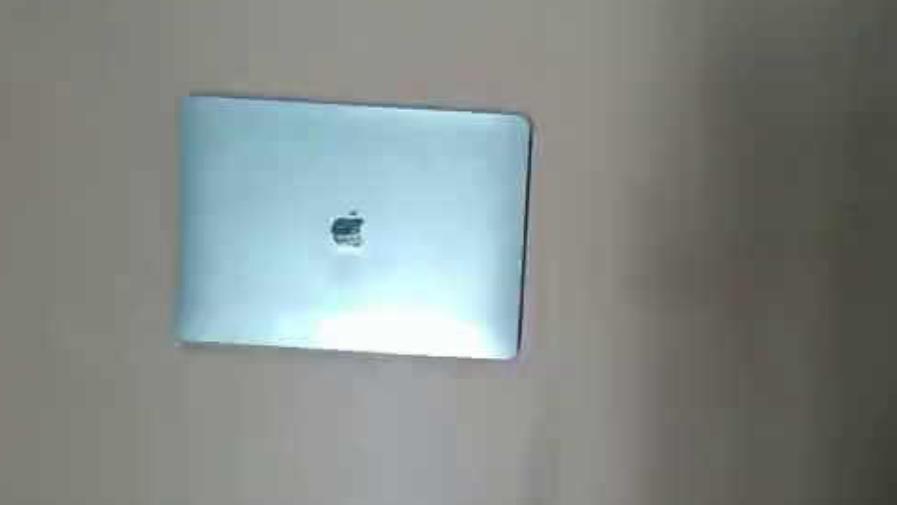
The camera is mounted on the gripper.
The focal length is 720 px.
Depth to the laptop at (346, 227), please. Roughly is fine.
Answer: Approximately 63 centimetres.
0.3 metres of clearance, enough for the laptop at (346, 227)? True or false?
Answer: True.
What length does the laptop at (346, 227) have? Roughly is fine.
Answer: Approximately 30 centimetres.
